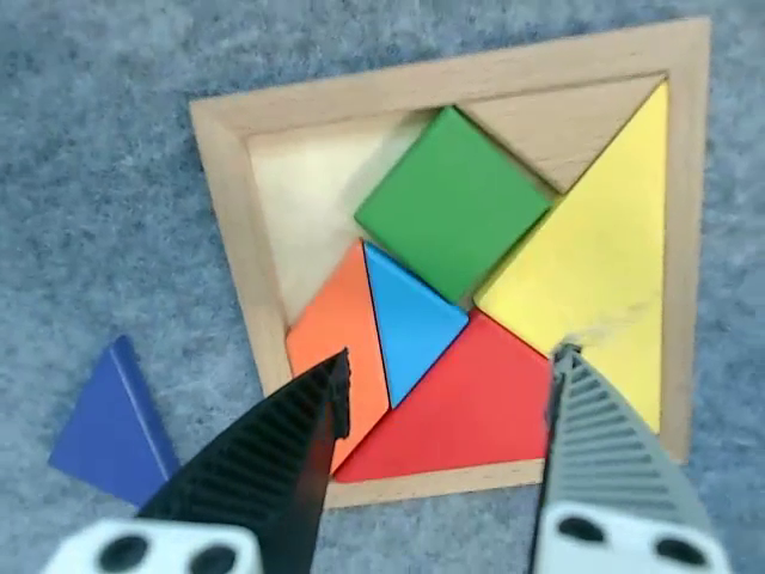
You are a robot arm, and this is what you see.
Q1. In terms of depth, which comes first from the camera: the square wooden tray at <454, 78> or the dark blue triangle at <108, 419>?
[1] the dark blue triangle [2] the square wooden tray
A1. 2

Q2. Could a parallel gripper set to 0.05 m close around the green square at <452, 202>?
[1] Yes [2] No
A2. 1

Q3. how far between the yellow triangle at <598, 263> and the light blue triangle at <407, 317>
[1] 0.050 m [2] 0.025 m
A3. 1

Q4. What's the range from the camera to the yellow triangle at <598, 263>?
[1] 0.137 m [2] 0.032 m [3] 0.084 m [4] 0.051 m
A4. 1

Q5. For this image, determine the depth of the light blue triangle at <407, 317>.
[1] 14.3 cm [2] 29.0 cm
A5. 1

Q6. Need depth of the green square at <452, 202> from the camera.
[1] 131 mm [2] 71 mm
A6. 1

